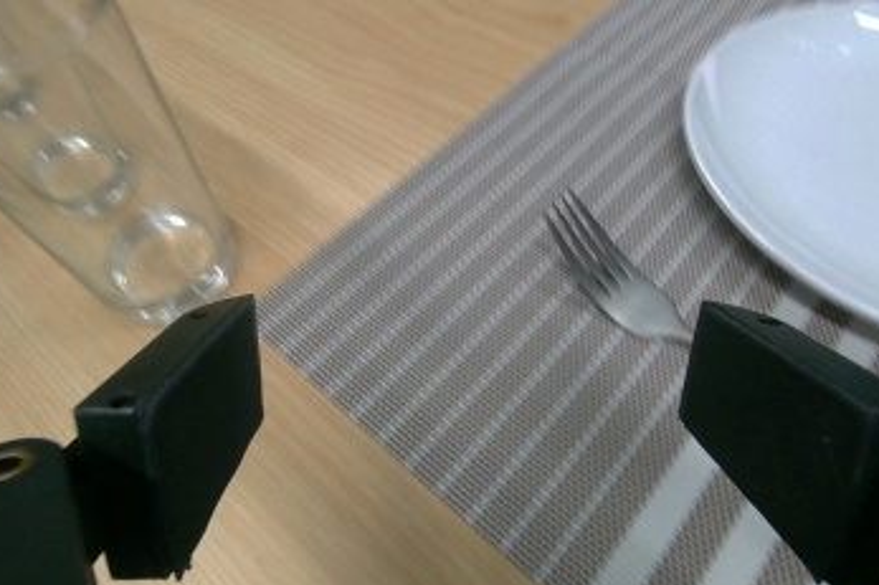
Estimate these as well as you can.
1. i need the depth for the plate
Tell me briefly.
Approximately 9.5in.
2. The fork length? Tell me briefly.
Somewhere around 2.7in.
